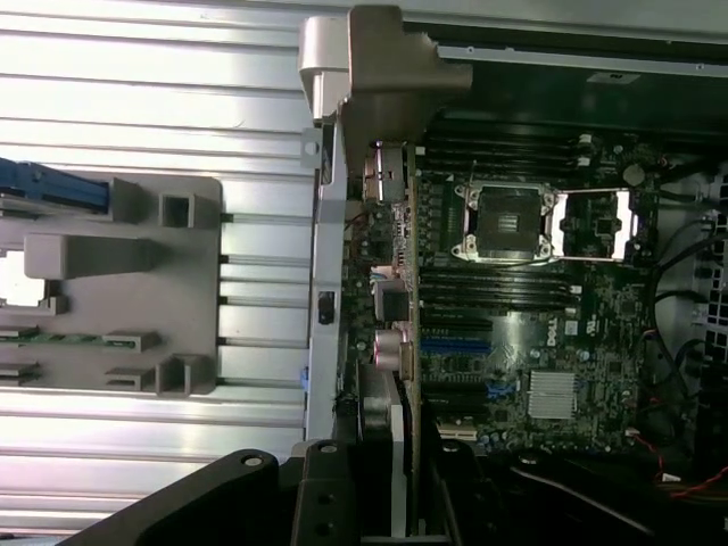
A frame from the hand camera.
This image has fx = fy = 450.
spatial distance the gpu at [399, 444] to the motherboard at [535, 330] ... 33.8 centimeters
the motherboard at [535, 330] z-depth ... 41.8 centimeters
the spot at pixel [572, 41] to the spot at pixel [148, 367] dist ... 42.9 centimeters
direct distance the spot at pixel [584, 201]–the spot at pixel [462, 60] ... 21.7 centimeters
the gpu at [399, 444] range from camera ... 11.5 centimeters
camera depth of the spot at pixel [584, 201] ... 41.1 centimeters
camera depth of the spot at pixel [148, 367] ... 42.4 centimeters
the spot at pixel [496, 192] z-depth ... 40.8 centimeters
